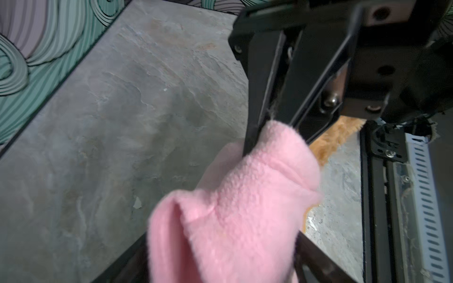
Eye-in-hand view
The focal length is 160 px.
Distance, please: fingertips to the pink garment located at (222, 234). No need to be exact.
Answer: 4 centimetres
